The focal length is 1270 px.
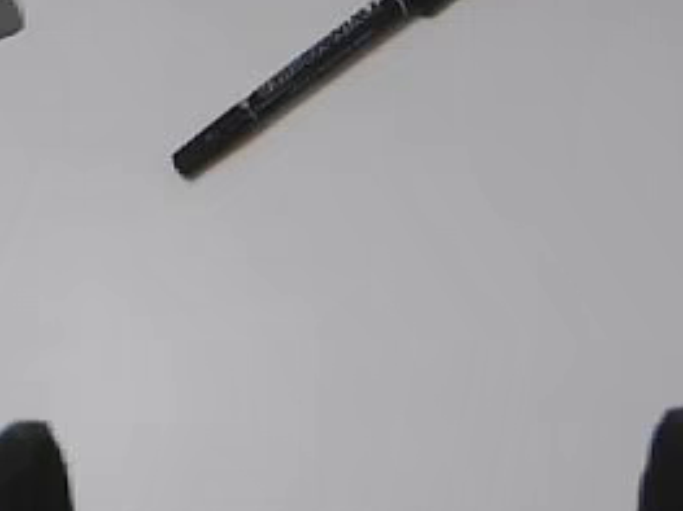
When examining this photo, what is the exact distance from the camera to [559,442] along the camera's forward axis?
0.34 m

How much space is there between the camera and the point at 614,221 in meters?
0.37

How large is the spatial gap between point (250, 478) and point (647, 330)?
4.63 inches

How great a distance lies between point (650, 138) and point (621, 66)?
0.03 m

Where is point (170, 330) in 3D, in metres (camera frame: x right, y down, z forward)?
(-0.048, 0.021, 0.358)

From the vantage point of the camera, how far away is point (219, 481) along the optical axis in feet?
1.11

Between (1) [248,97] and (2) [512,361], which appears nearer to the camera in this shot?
(2) [512,361]

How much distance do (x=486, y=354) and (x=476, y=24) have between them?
115 mm

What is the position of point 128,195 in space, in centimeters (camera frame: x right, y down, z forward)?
(-6.3, -1.8, 37.9)

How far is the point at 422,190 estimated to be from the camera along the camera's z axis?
1.240 ft

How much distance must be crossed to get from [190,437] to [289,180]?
0.08 metres

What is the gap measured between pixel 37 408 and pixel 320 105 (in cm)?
12.4

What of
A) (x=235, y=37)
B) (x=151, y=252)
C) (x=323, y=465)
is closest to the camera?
(x=323, y=465)

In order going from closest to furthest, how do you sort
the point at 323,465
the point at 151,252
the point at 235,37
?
the point at 323,465 < the point at 151,252 < the point at 235,37

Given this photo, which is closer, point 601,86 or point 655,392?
point 655,392

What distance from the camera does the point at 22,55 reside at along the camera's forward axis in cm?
40.3

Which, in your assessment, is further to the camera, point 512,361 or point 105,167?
point 105,167

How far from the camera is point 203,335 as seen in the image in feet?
1.17

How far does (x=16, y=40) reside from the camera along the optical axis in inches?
15.97

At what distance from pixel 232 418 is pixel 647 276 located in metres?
0.12

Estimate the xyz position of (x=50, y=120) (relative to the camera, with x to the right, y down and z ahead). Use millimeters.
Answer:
(-89, -41, 391)

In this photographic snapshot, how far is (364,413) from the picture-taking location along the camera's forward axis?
0.35 metres

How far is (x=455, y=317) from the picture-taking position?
0.36 metres
